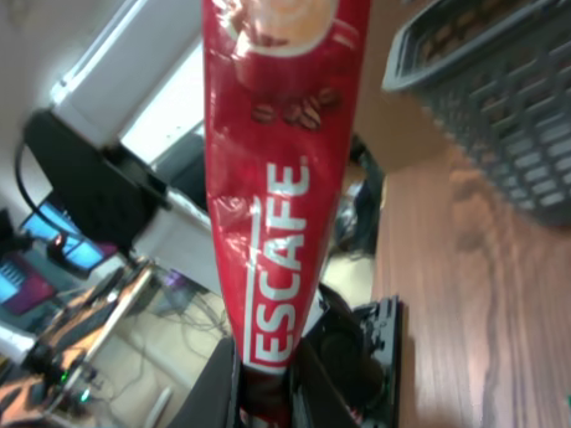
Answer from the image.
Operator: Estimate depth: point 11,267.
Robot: 69.4 inches
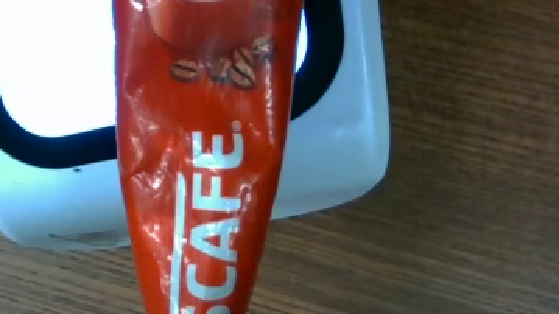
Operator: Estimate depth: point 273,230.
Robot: 6.4 inches
